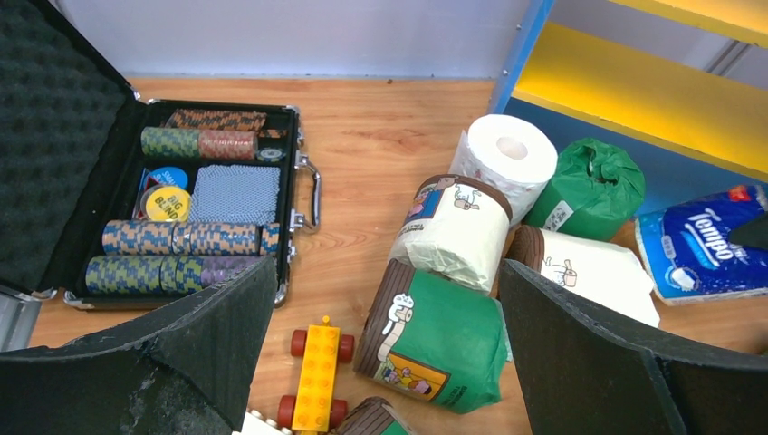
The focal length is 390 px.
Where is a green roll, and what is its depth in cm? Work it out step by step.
Location: (593, 195)
Opposite edges: (554, 176), (630, 217)
Span in the image = √((630 − 554)² + (217 − 176)²) = 86 px
Actual span ≈ 9.2 cm
Depth = focal length × actual span / span in the image = 390 × 9.2 / 86 = 41.7 cm
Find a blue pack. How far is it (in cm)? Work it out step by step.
Location: (702, 267)
Opposite edges: (699, 198), (710, 299)
Span in the image = √((710 − 699)² + (299 − 198)²) = 102 px
Actual span ≈ 10.5 cm
Depth = focal length × actual span / span in the image = 390 × 10.5 / 102 = 40.1 cm
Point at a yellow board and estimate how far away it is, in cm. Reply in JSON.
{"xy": [673, 106], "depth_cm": 50.7}
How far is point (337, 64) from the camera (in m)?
0.675
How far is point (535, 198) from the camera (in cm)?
46.6
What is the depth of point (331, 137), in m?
0.590
